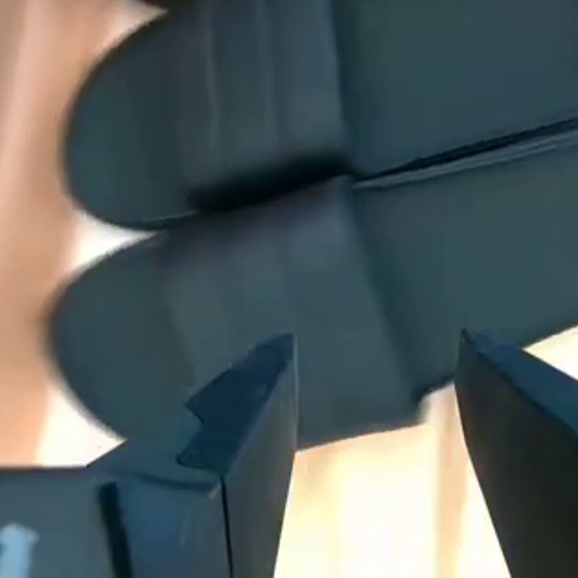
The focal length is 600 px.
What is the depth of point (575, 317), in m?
0.247
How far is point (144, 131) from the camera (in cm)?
26.4
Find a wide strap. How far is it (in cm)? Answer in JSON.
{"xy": [267, 275], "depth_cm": 20.6}
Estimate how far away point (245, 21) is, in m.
0.233
